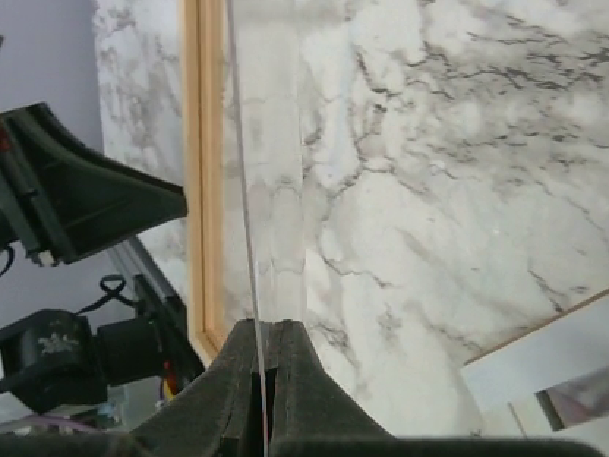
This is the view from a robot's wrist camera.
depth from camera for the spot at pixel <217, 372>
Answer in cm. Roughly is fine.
10 cm.
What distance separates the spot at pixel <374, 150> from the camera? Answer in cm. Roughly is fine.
23 cm.
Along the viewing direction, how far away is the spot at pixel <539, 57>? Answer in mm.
162 mm.
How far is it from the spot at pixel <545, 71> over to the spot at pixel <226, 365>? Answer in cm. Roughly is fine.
12 cm.
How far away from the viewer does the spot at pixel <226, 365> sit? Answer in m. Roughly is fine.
0.11 m.
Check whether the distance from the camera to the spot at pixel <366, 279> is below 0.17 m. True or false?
False.
